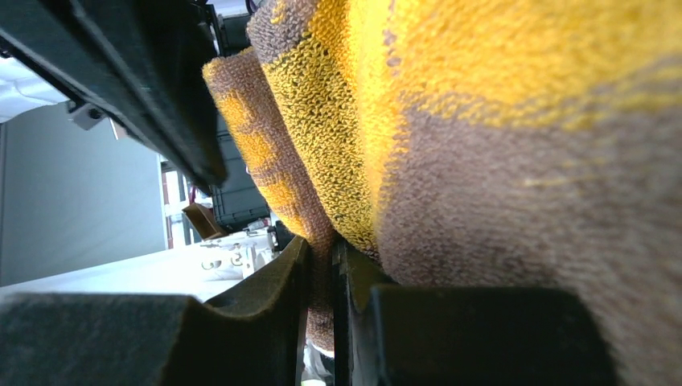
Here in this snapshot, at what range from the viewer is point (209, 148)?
0.433ft

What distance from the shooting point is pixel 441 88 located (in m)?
0.069

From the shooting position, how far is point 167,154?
0.425 feet

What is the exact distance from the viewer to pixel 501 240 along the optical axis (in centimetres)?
6.4

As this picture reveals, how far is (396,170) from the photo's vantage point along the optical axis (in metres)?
0.088

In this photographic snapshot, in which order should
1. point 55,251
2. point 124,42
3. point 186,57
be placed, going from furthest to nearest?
point 55,251 > point 186,57 > point 124,42

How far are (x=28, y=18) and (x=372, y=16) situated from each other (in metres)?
0.119

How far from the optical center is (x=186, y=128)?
12.7 cm

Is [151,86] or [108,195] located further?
[108,195]

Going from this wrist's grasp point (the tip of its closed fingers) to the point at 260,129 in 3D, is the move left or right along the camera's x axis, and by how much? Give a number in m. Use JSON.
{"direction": "left", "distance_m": 0.019}

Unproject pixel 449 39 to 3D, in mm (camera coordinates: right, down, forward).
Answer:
(20, -29, 64)

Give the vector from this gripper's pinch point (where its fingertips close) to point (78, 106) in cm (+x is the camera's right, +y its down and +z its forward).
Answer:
(-12.2, -6.2, 2.1)

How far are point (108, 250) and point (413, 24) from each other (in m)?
3.280

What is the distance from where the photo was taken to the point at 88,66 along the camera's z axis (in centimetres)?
12.0

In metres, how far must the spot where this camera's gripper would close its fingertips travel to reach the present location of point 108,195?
3.266

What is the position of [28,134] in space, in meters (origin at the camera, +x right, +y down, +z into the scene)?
(-2.528, -0.500, 2.786)

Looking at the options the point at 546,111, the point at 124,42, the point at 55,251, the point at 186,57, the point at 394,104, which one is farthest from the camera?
the point at 55,251

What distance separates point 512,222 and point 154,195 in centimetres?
325.2

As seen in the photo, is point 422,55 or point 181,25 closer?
point 422,55

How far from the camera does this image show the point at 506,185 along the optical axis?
2.39 inches

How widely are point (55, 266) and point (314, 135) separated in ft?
11.176

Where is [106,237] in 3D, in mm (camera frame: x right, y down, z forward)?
(-1869, 326, 2749)

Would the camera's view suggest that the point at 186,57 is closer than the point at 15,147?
Yes

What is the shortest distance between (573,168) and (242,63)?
0.099 meters

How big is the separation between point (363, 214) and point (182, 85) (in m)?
0.089

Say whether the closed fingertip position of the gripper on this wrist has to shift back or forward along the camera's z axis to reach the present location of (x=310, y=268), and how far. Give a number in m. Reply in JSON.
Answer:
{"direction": "back", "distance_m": 0.024}

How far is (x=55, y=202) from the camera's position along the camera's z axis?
107.36 inches
